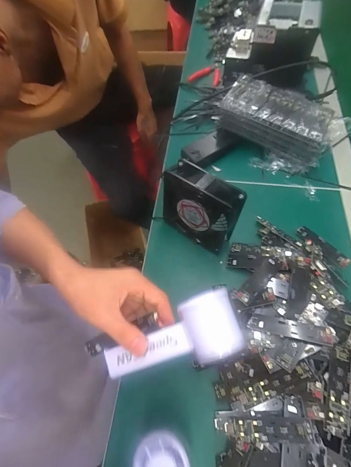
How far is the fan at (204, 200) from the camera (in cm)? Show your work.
Endpoints: (162, 177), (238, 219)
Physical span ≈ 13.8 cm
Span in the image = √((238 − 162)² + (219 − 177)²) = 87 px
Focal length ≈ 250 px
Distance = focal length × physical span / span in the image = 250 × 13.8 / 87 = 39.7 cm
